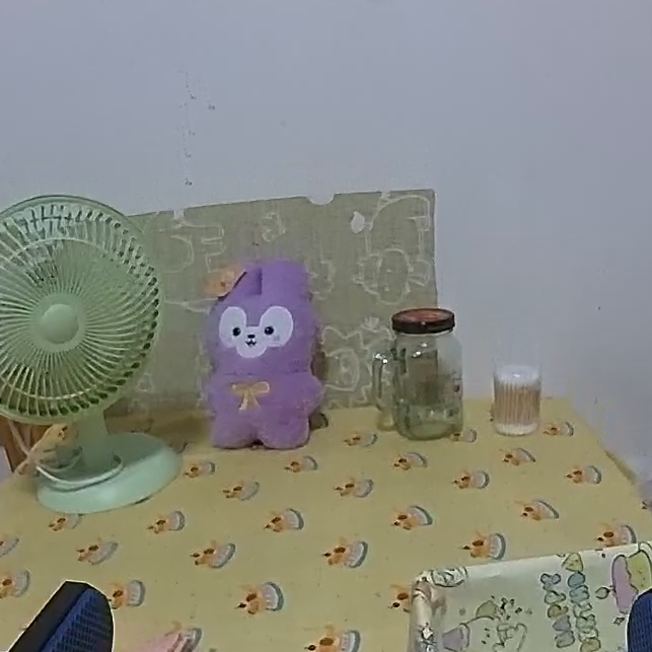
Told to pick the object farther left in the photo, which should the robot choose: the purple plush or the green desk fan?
the green desk fan
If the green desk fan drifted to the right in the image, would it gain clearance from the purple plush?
no
